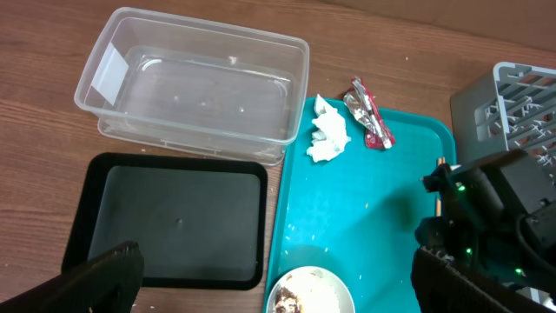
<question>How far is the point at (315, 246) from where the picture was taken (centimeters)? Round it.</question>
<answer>44</answer>
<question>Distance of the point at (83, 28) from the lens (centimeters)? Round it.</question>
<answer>54</answer>
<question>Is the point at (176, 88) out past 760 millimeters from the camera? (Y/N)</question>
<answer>N</answer>
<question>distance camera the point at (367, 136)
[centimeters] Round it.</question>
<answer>50</answer>
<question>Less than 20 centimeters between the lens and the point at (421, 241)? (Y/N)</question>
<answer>N</answer>
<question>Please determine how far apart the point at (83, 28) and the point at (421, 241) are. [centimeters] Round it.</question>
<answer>69</answer>
